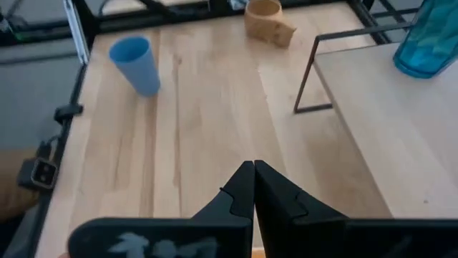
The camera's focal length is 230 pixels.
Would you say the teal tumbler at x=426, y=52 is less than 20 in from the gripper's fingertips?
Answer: Yep
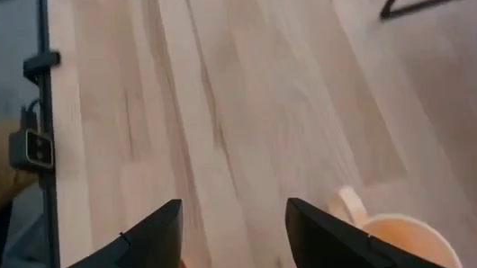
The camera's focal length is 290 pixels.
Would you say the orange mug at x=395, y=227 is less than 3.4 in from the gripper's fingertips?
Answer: Nope
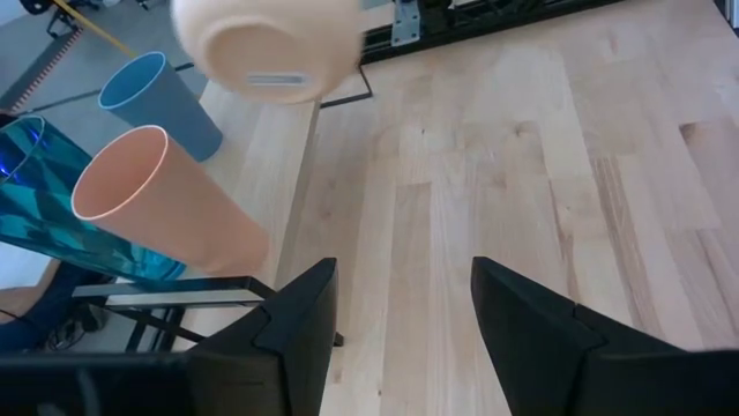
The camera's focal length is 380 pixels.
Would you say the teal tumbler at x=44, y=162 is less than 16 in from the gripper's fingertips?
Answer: Yep
